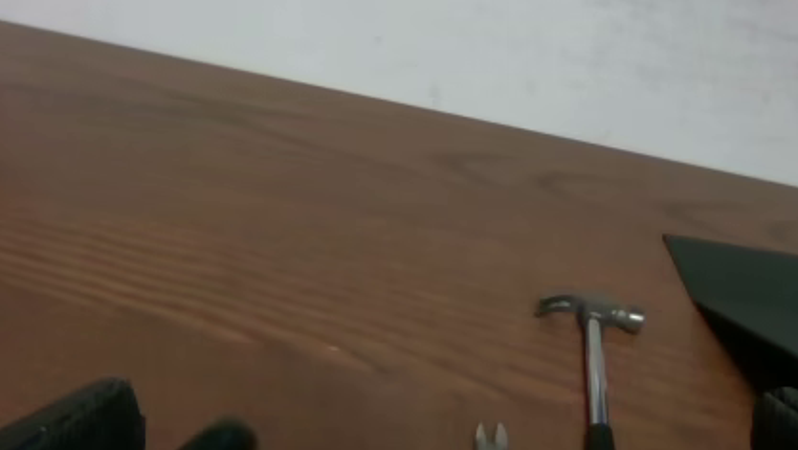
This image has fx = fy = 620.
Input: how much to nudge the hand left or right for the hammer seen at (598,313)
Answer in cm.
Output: right by 9.1 cm
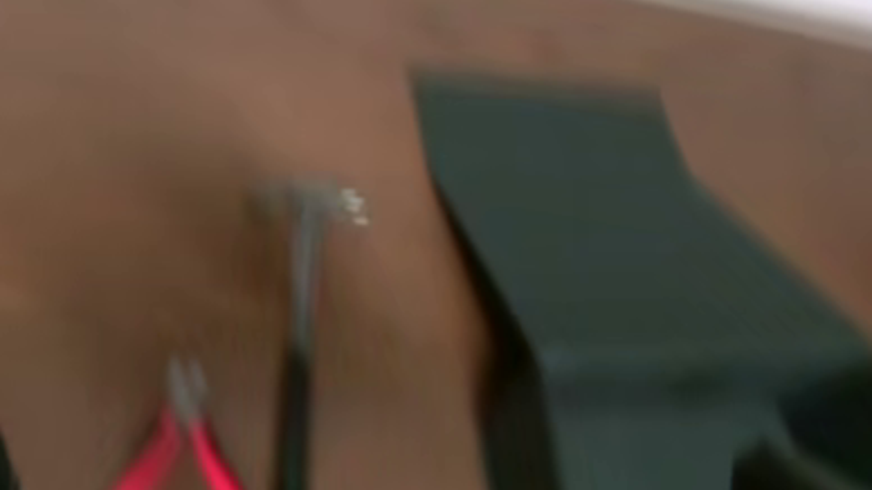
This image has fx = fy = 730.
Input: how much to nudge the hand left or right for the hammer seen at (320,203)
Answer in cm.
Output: left by 3.4 cm
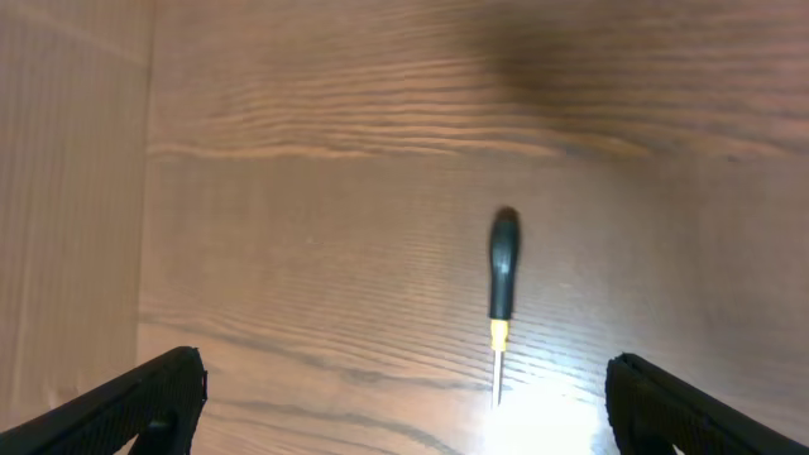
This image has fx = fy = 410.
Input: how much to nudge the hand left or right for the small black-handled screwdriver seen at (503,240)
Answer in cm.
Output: right by 7.2 cm
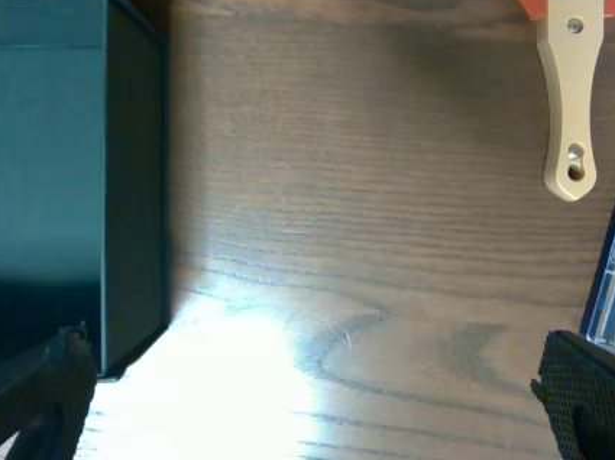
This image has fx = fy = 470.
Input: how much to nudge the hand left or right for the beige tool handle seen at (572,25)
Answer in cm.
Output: right by 15.4 cm
